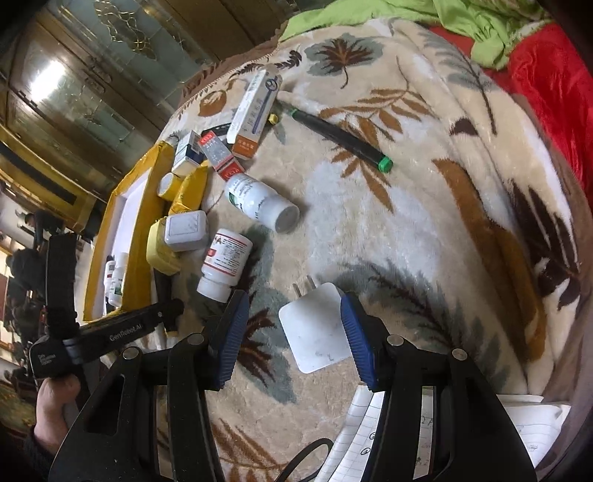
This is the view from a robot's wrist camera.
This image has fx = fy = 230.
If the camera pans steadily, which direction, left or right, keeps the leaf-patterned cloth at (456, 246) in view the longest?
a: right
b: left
a
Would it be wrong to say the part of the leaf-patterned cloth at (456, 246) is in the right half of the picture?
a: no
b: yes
a
